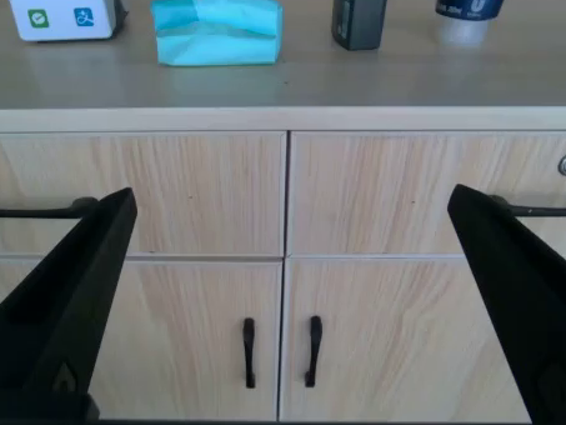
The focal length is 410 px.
Looking at this photo, what's the depth of the spot at pixel [155, 76]? 34.1 cm.
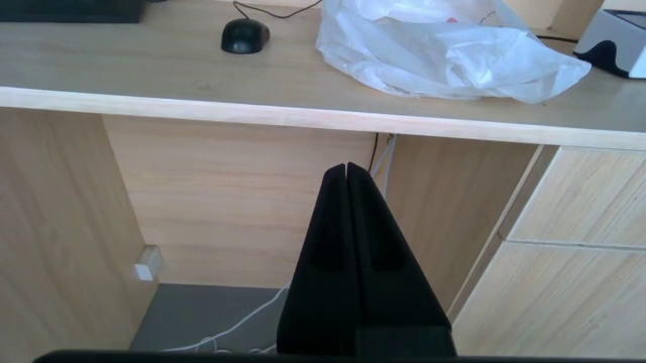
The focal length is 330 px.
Looking at this photo, what's the depth of the spot at pixel [542, 241]? 38.0 cm.
